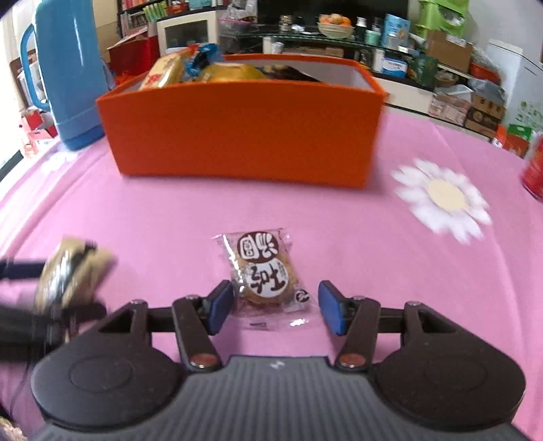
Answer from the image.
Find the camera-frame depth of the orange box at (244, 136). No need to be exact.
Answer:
~21 centimetres
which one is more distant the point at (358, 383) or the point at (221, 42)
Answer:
the point at (221, 42)
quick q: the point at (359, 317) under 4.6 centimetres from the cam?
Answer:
no
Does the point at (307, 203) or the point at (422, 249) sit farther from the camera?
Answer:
the point at (307, 203)
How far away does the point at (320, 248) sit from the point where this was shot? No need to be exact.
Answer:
~20 centimetres
